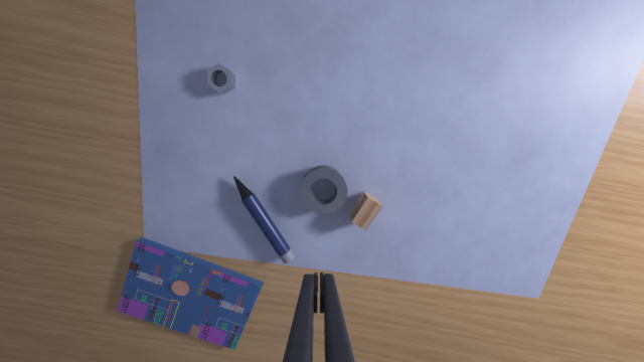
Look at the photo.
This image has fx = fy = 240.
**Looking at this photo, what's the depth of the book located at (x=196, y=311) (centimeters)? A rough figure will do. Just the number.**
33

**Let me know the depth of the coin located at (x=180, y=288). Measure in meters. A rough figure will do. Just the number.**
0.32

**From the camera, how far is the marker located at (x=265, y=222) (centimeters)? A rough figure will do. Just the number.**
29

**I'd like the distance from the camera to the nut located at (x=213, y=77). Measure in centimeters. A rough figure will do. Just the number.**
26

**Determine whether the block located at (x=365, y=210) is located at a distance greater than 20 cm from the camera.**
yes

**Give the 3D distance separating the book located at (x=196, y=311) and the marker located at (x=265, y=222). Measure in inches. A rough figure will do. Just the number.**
7

